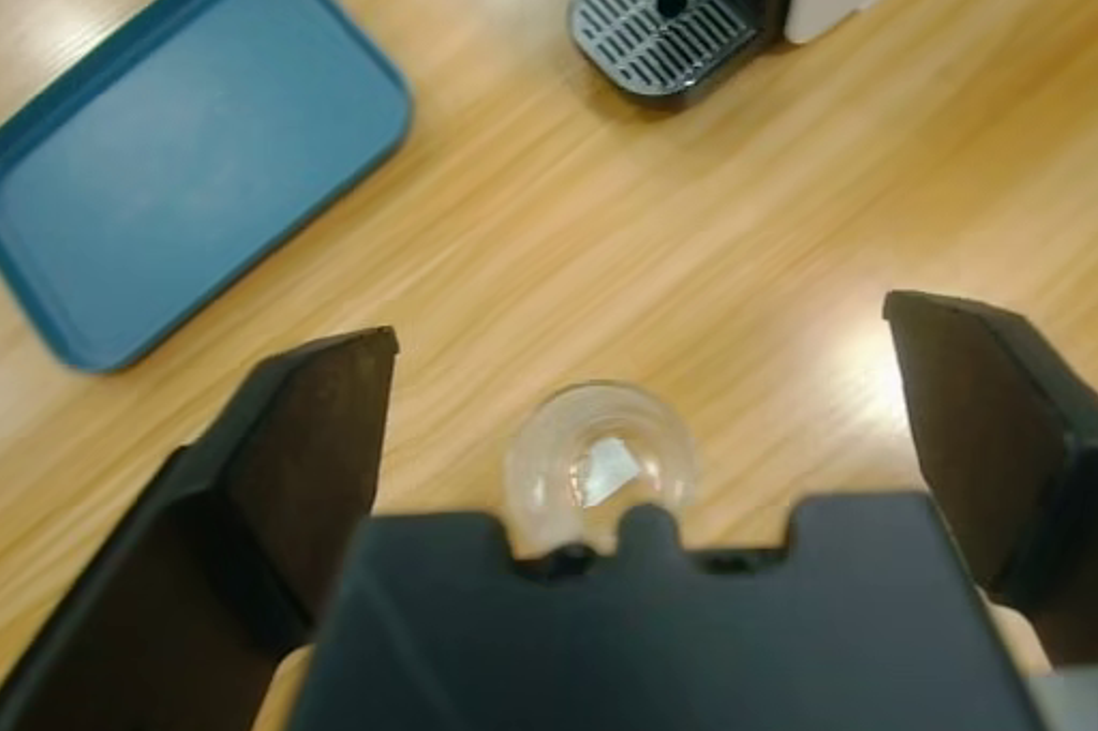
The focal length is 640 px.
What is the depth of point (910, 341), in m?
0.11
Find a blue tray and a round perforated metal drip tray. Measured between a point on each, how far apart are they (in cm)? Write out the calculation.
Blue tray: pixel (239, 103), depth ≈ 36.5 cm
Round perforated metal drip tray: pixel (653, 24), depth ≈ 33.4 cm
Gap in the image plane ≈ 23.9 cm
Depth gap = 36.5 - 33.4 = 3.1 cm
Total distance = √(gap in the image plane² + depth gap²) = √(23.9² + 3.1²) = 24.1 cm
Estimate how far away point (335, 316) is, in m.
0.34
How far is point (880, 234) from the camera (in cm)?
33.5
